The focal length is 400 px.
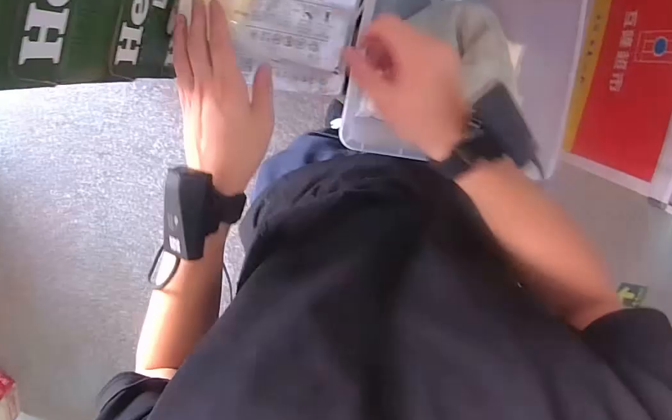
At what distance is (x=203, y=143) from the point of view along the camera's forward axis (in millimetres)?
314

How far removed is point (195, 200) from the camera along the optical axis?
0.278 m

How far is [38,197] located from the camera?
154.4cm

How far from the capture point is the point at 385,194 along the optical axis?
0.413m

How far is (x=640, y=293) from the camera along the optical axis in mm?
1838

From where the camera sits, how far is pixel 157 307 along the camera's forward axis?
1.146 feet

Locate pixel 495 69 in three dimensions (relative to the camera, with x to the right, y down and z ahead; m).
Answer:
(0.198, -0.174, 0.443)

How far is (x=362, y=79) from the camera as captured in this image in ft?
1.100

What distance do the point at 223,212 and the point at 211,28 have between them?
16.0 centimetres

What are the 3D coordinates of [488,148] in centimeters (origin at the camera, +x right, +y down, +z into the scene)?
(12.1, -4.8, 29.6)

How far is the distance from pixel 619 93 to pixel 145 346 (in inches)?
58.38

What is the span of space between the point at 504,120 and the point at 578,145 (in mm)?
1230

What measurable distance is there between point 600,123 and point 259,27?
131.2cm

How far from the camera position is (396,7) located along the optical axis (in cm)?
50.9

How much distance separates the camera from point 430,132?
1.079 ft

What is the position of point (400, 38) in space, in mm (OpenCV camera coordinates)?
(52, -143, 304)

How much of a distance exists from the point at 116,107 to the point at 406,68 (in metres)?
1.517
